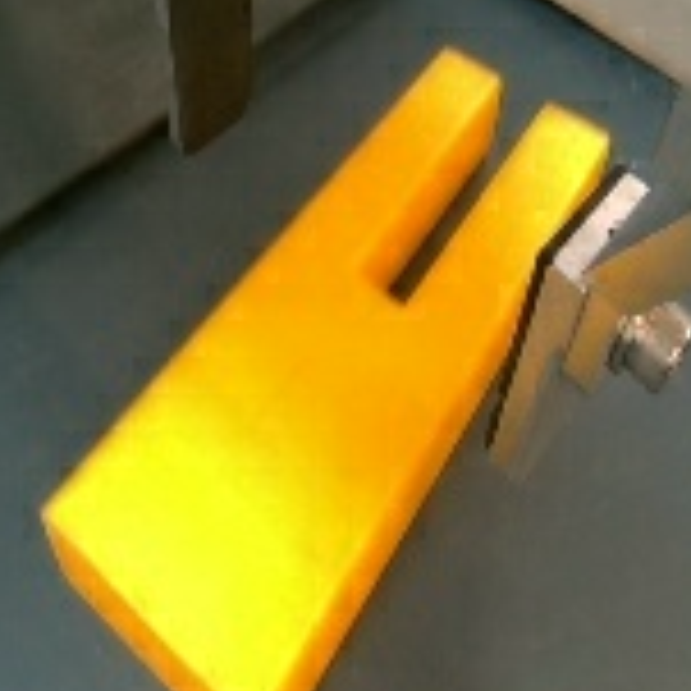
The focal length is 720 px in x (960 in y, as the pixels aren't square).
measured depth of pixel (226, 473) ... 14 cm
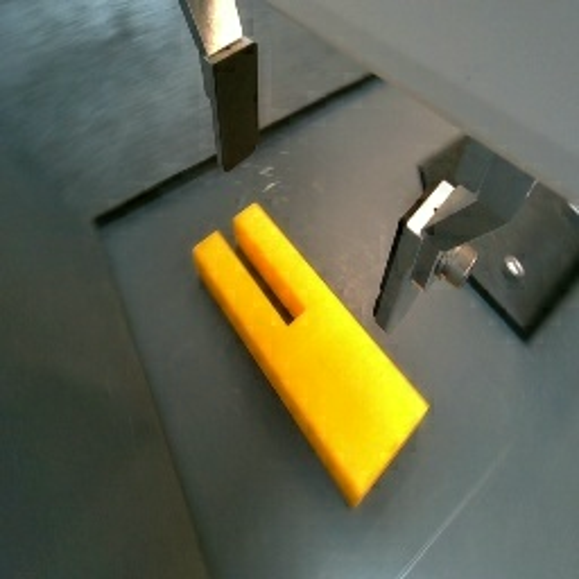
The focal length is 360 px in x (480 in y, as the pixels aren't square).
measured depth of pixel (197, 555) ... 16 cm
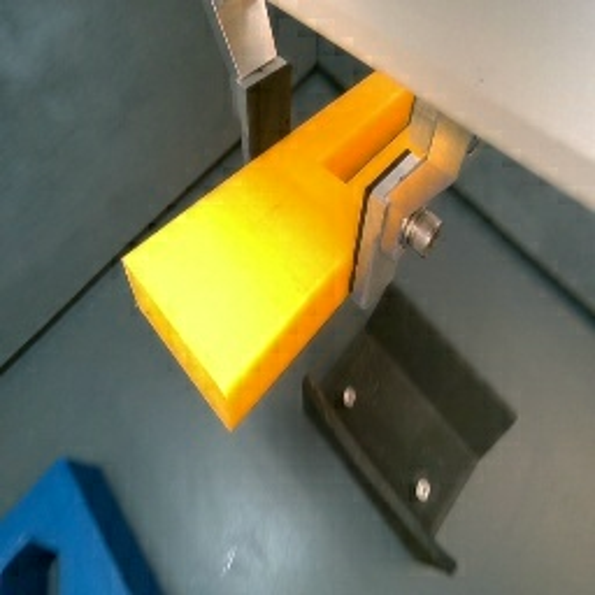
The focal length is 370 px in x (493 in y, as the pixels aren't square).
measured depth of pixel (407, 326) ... 30 cm
